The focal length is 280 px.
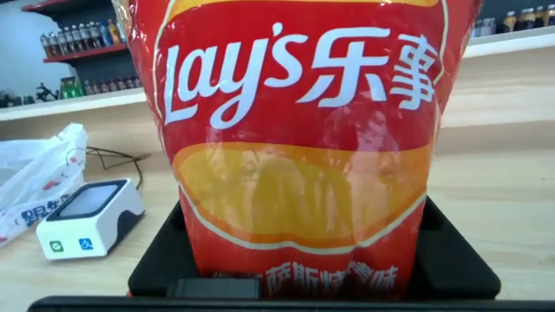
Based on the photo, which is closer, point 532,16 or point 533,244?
point 533,244

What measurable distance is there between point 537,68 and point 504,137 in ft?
0.42

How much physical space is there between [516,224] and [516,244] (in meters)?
0.03

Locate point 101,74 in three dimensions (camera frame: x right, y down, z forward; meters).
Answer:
(-1.307, -0.617, 2.094)

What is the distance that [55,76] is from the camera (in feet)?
7.06

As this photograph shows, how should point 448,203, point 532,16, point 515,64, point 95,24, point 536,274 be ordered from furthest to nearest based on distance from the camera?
point 95,24 → point 532,16 → point 515,64 → point 448,203 → point 536,274

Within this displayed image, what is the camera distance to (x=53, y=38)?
76.23 inches

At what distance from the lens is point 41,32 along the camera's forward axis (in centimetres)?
204.3

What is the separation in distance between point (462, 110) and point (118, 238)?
0.62 m

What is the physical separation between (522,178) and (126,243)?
1.789ft

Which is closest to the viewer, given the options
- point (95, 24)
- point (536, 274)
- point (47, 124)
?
point (536, 274)

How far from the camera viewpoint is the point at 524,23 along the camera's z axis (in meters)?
1.30

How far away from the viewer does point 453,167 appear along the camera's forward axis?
414mm

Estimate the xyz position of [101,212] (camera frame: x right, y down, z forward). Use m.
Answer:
(-0.237, 0.075, 0.381)

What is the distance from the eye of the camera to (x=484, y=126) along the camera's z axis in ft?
1.66

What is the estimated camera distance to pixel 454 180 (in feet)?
1.27

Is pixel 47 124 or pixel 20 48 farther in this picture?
pixel 20 48

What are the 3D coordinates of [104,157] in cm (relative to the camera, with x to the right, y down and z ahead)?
(-47.1, 0.0, 76.8)

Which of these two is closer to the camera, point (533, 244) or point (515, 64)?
point (533, 244)

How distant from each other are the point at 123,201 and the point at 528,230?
0.51 meters

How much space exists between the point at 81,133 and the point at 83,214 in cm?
30.0

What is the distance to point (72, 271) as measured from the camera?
370 millimetres

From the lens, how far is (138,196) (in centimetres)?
46.0
